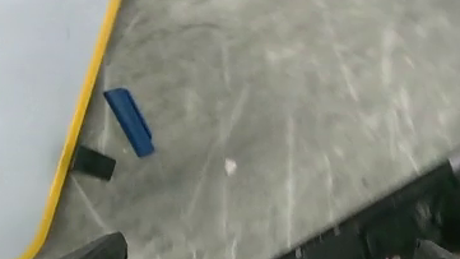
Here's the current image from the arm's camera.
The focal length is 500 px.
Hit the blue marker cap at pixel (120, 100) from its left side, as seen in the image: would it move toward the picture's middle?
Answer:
Yes
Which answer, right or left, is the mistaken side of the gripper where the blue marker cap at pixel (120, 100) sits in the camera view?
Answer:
Right
